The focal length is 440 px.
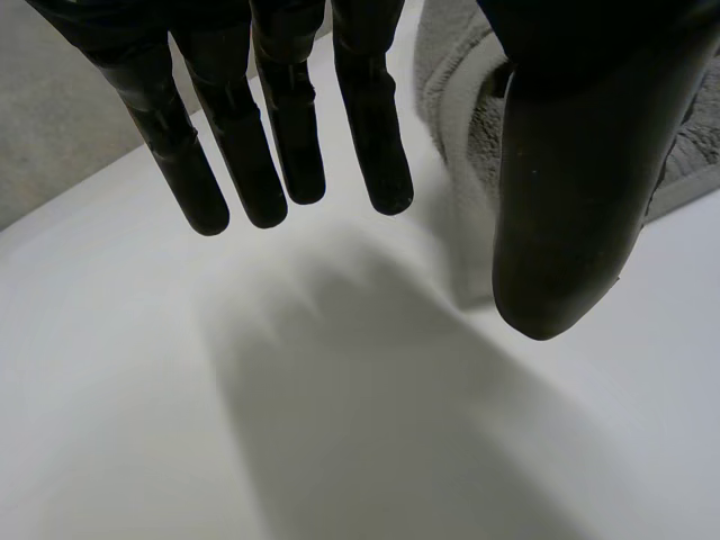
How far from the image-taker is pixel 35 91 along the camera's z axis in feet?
1.801

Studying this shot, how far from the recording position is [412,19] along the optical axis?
58.2cm

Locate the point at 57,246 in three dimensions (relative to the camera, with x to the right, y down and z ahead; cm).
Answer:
(-32.6, -2.9, 47.1)

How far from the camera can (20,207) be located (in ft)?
1.936

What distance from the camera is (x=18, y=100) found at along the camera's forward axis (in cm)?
54.5

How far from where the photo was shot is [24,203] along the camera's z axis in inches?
23.23

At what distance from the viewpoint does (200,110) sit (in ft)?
2.077

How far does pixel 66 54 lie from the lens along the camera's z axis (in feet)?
1.798

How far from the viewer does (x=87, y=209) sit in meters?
0.519

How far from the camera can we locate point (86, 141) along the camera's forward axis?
1.951 ft
